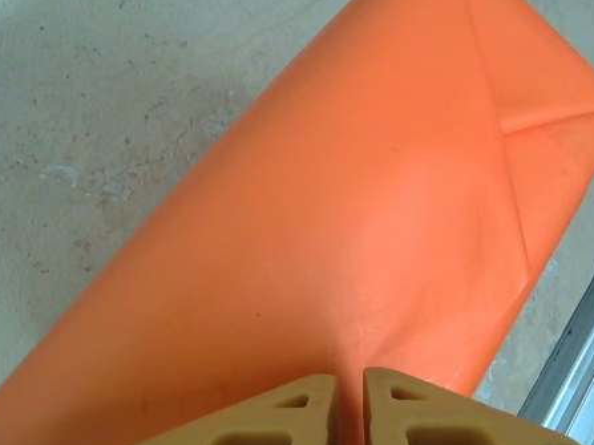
- which nearer the spot at <16, 270> vs the spot at <500, 112>: the spot at <500, 112>
- range to the spot at <520, 217>: 11 centimetres
- viewer distance to the spot at <444, 128>: 10 centimetres
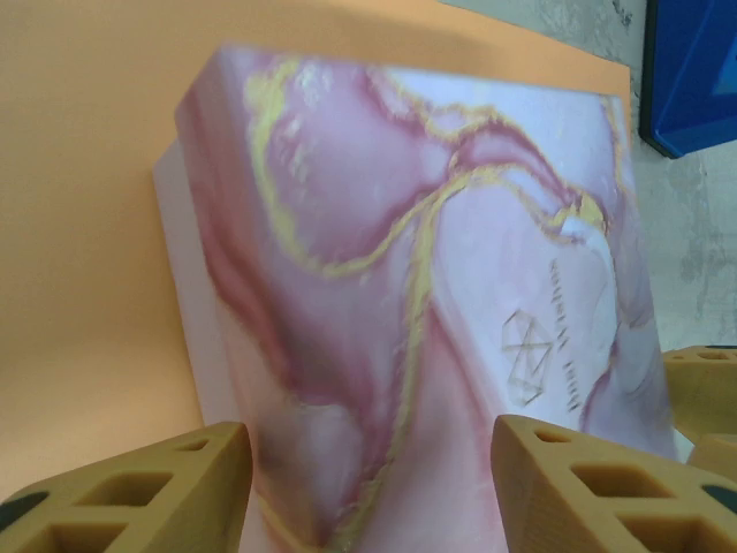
- which nearer the spot at <698, 303> vs the spot at <54, 189>: the spot at <54, 189>
- range to the spot at <194, 47>: 14 centimetres
- viewer distance to the spot at <549, 92>: 13 centimetres
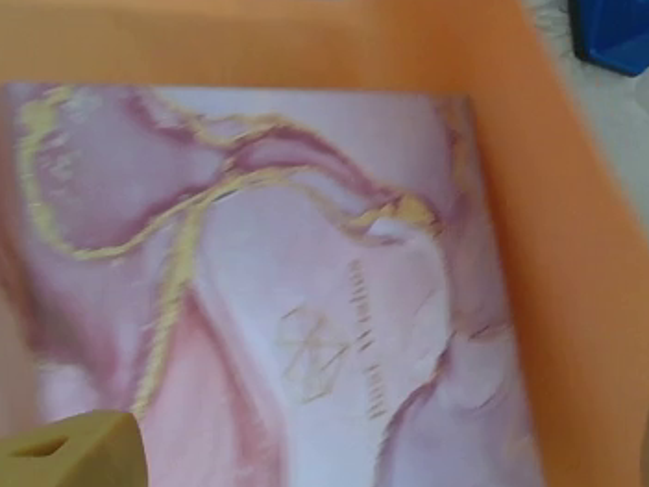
- which nearer the spot at <71, 200> vs the spot at <261, 34>: the spot at <71, 200>
- range to the spot at <34, 202>: 16 centimetres
- viewer distance to the spot at <261, 82>: 28 centimetres
